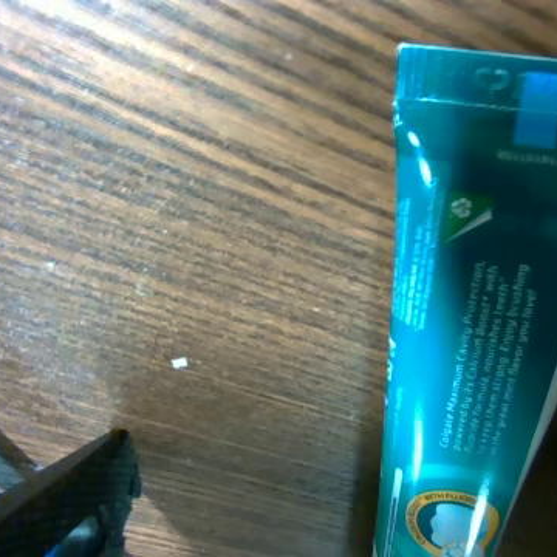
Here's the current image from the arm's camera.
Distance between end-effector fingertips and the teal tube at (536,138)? 6.7 cm
